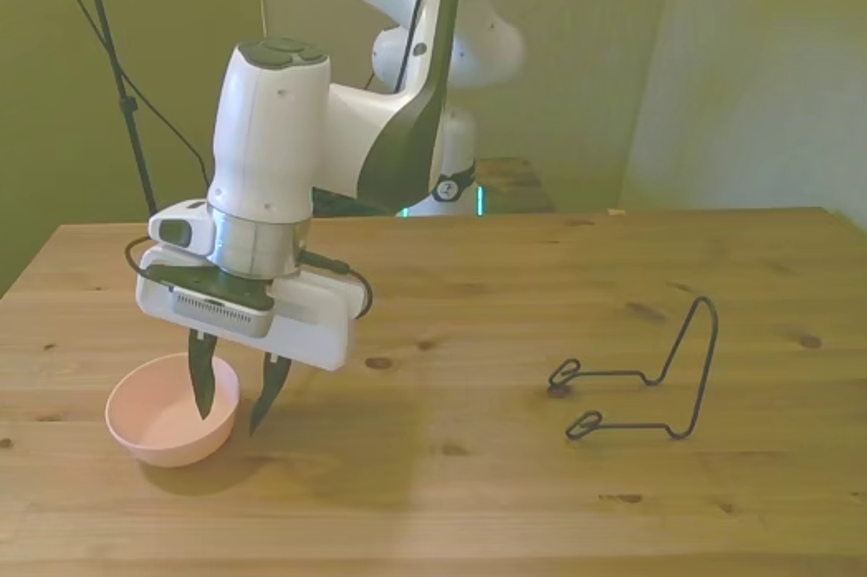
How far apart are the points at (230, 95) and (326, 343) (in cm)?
21.3
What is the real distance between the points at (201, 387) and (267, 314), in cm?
11.3
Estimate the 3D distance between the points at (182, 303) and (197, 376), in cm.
7.6
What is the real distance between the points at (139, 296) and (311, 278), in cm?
16.4
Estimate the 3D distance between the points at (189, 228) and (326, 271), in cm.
11.8
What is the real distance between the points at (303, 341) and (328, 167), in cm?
15.0
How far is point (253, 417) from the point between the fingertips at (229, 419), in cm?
3.7
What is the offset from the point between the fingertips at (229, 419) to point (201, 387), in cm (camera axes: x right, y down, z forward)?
-2.3, -3.3, -1.7
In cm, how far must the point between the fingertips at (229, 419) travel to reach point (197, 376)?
5.5
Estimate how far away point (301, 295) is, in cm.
54.2
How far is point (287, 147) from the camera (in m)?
0.488
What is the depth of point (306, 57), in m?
0.484
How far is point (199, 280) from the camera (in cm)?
56.9
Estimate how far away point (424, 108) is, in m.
0.553
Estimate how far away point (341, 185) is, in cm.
57.4
